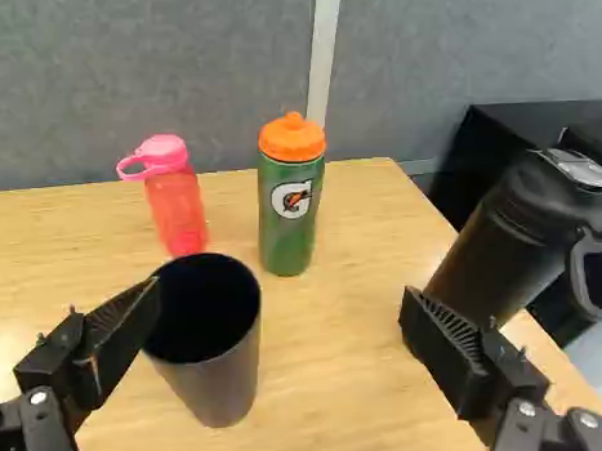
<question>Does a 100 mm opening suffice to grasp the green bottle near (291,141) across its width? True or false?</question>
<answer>True.</answer>
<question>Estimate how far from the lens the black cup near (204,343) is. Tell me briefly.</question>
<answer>Close to 304 mm.</answer>
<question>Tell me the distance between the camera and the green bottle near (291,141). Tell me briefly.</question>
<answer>Around 307 mm.</answer>
